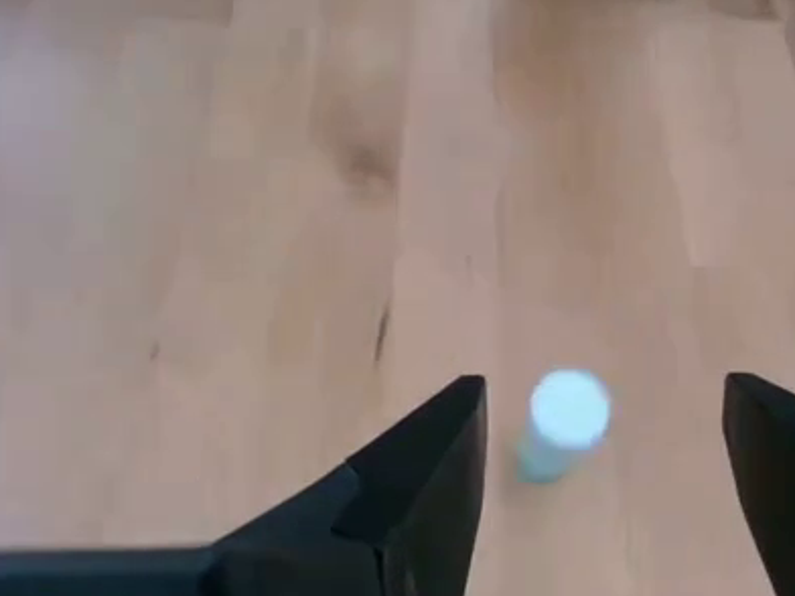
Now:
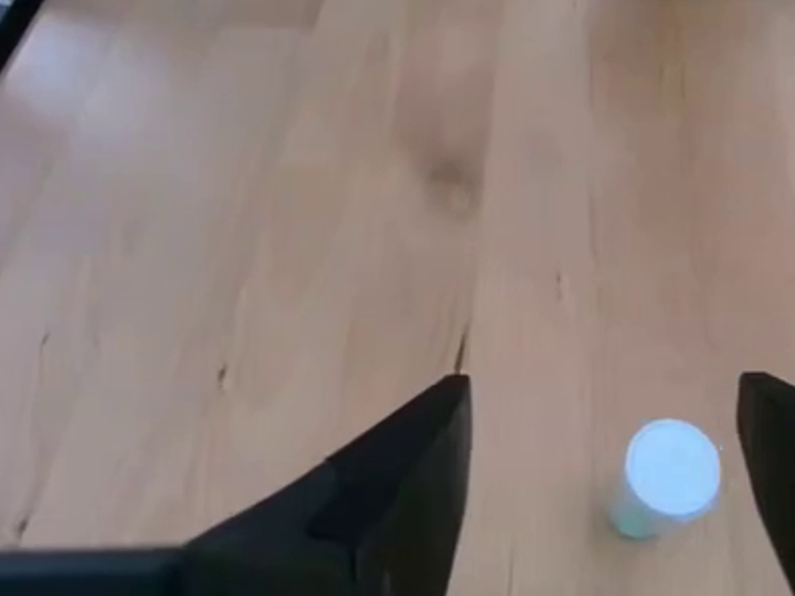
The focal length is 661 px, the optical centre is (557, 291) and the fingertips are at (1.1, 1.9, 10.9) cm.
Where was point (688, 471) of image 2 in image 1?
[585, 412]
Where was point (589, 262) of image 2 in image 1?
[495, 247]
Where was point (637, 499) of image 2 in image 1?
[544, 443]
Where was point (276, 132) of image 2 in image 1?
[196, 125]
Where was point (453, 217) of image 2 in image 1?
[372, 205]
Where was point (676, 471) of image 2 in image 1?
[575, 414]
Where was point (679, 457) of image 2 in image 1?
[577, 402]
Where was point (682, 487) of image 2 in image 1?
[579, 426]
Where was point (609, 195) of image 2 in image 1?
[513, 186]
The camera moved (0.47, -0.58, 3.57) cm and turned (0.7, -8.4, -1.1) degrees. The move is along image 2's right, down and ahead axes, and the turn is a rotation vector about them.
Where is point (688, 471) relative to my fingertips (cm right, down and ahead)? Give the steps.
In image 1: (585, 412)
Lens distortion: small
Corrected for the turn = (585, 412) rotated by (-0.7, 8.4, 1.1) degrees = (681, 424)
Parallax in y = 424 - 471 = -47 px
Pixels from centre = 424 - 291 = 133 px
Depth = (focal length * move down - pixels from centre * move ahead) / parallax = (661 * (-0.58) - 133 * 3.57) / (-47) = (-383.38 - 474.81) / (-47) = -858.19 / (-47) = 18.3 cm
Right of the camera = (x - centre x) * depth / focal length = (688 - 557) * 18.3 / 661 = 3.6 cm
Down from the camera = (y - centre y) * depth / focal length = (471 - 291) * 18.3 / 661 = 5.0 cm
Offset = (right, down, depth) - fingertips = (3.6, 5.0, 18.3) - (1.1, 1.9, 10.9) = (2.5, 3.1, 7.4) cm
If I closed now, would that point be between the fingertips? no
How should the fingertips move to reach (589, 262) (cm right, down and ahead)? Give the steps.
In image 1: (495, 247)
Lens distortion: small
Corrected for the turn = (495, 247) rotated by (-0.7, 8.4, 1.1) degrees = (593, 255)
Parallax in y = 255 - 262 = -7 px, too small to triangulate
Depth: about 28.0 cm
Right of the camera = (x - centre x) * depth / focal length = (589 - 557) * 28.0 / 661 = 1.4 cm
Down from the camera = (y - centre y) * depth / focal length = (262 - 291) * 28.0 / 661 = -1.2 cm
Offset = (right, down, depth) - fingertips = (1.4, -1.2, 28.0) - (1.1, 1.9, 10.9) = (0.3, -3.1, 17.1) cm
If I closed now, would that point be between the fingertips? no
